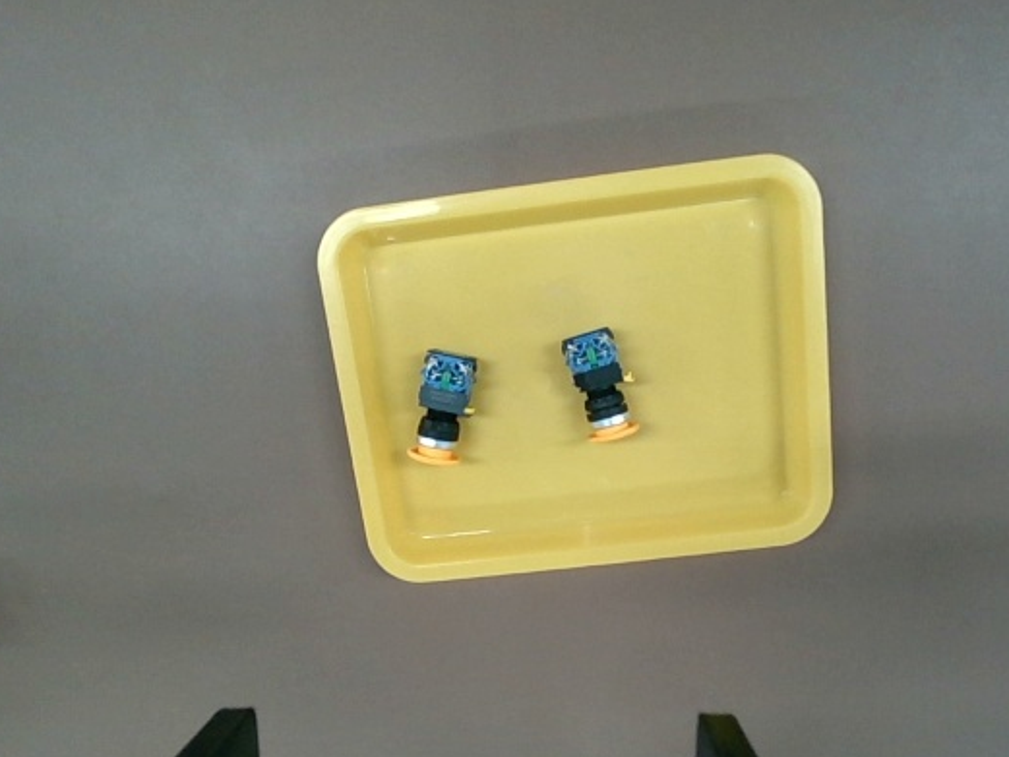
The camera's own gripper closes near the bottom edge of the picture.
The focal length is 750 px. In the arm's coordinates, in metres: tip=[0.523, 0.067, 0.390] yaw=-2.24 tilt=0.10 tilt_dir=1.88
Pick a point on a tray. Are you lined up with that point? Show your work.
Tray: at (692, 258)
Going straight down, the gripper lands at: (545, 434)
Error right in the image ~ 0.103 m
Error up in the image ~ 0.123 m
Image right, in the arm's axes = (cos(yaw), sin(yaw)) = (cos(-2.24), sin(-2.24)) = (-0.620, -0.784)
Image up, in the arm's axes = (-sin(yaw), cos(yaw)) = (0.784, -0.620)
Move = error right * image right + error up * image up = 0.103 * (-0.620, -0.784) + 0.123 * (0.784, -0.620) = (0.033, -0.157) m
Goal = tip + move = (0.523, 0.067) + (0.033, -0.157) = (0.556, -0.090) m
Distance to move = sqrt(0.033**2 + (-0.157)**2) = 0.160 m
Lined up (within 0.02 m)? 0.160 >= 0.02, so no
